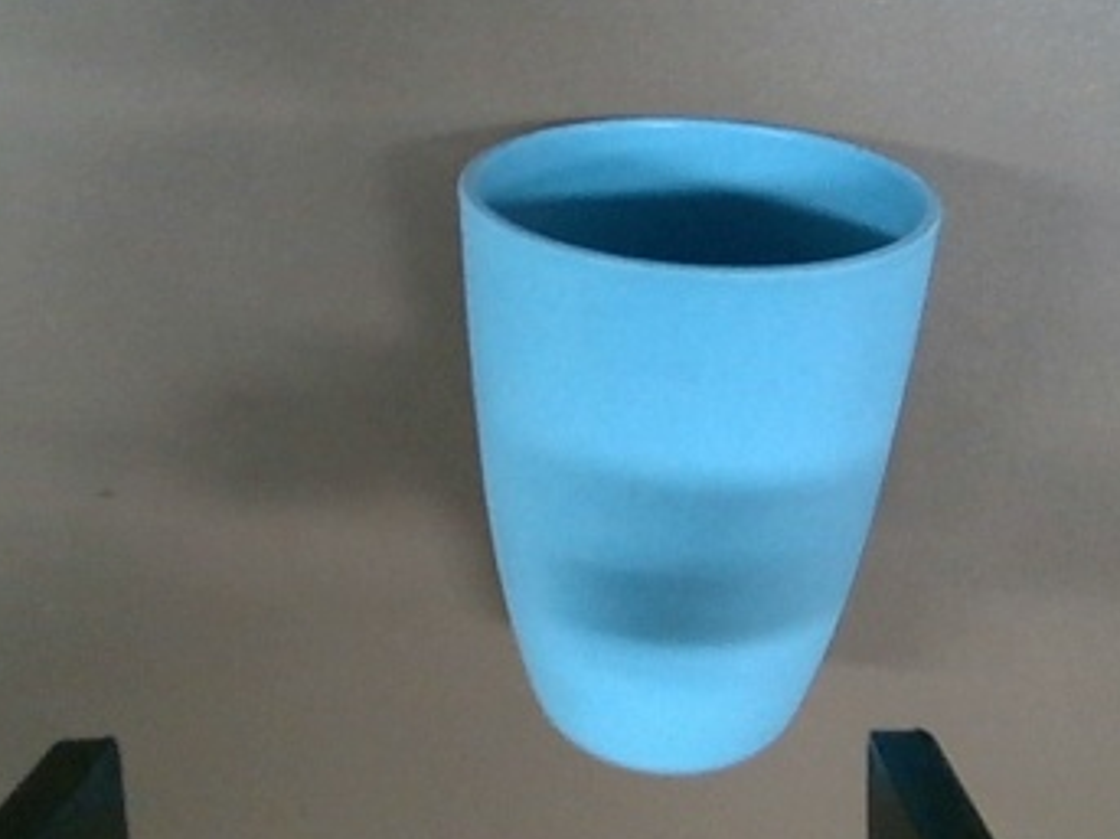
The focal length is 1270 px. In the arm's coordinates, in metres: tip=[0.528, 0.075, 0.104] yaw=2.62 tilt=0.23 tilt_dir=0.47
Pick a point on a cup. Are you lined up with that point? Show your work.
Cup: pixel (693, 465)
Where the gripper would land: (561, 538)
Offset right in the picture: about 0.023 m
Offset up in the picture: about 0.018 m
Picture right, in the arm's axes = (cos(yaw), sin(yaw)) = (cos(2.62), sin(2.62)) = (-0.867, 0.498)
Picture up, in the arm's axes = (-sin(yaw), cos(yaw)) = (-0.498, -0.867)
Move = offset right * picture right + offset up * picture up = 0.023 * (-0.867, 0.498) + 0.018 * (-0.498, -0.867) = (-0.029, -0.004) m
New position = tip + move = (0.528, 0.075) + (-0.029, -0.004) = (0.499, 0.071) m
Distance to move = sqrt((-0.029)^2 + (-0.004)^2) = 0.029 m
Lined up (within 0.02 m)? 0.029 >= 0.02, so no
